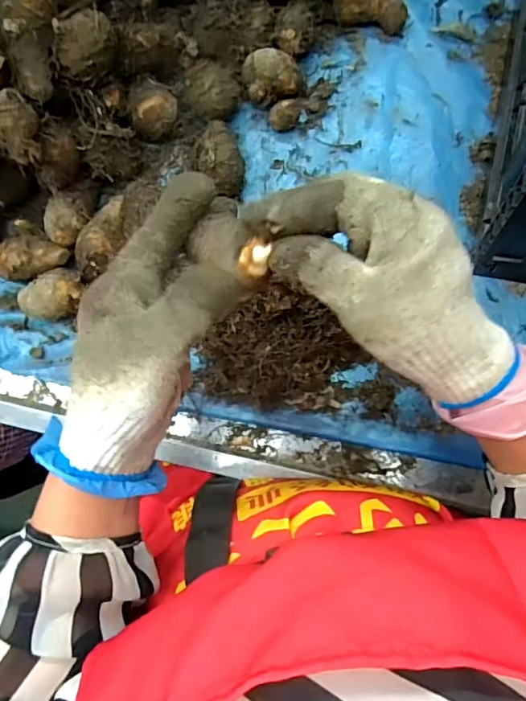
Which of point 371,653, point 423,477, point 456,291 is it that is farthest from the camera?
point 423,477

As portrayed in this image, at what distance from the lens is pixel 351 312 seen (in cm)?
25.3

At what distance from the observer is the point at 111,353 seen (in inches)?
10.24

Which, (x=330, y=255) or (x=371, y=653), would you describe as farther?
(x=330, y=255)

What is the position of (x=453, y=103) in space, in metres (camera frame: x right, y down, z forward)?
(0.172, -0.224, 0.456)

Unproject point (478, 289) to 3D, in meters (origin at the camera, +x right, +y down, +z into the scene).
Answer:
(0.189, -0.054, 0.443)

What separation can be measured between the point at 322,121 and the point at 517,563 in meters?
0.392

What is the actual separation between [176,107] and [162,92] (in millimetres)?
16

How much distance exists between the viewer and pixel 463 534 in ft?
0.804

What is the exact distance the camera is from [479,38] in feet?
1.493

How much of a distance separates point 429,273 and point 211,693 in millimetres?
197

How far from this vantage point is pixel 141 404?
0.857 ft

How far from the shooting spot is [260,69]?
43.7cm

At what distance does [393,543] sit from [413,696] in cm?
6.3

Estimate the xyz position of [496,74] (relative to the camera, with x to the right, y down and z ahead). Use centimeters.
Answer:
(20.7, -24.5, 44.7)

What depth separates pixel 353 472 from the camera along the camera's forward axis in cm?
44.2

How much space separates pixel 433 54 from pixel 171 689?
515mm

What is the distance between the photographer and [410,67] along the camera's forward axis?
461 mm

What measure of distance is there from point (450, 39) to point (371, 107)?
0.092 m

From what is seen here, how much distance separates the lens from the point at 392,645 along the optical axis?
0.572 ft

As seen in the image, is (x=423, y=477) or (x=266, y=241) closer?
(x=266, y=241)

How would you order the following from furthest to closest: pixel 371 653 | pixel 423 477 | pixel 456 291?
pixel 423 477 > pixel 456 291 > pixel 371 653
